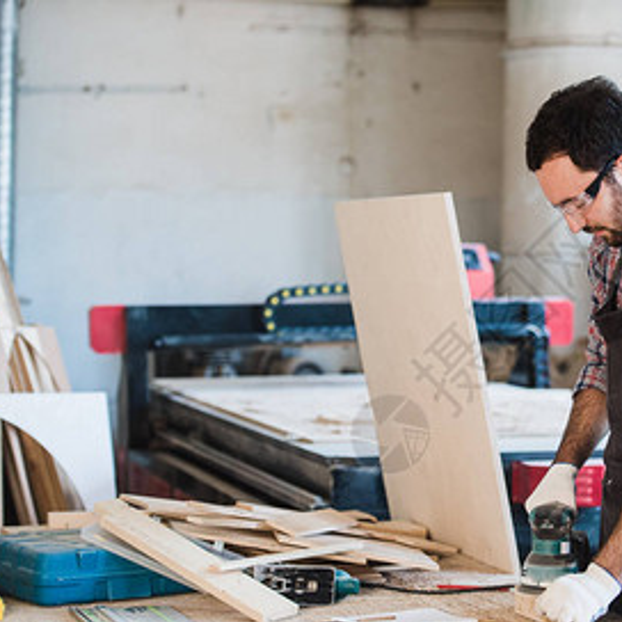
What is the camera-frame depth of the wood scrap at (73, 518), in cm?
270.9
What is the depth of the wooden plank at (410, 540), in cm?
260.2
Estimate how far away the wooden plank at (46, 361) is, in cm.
384.8
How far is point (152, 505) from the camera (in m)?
2.54
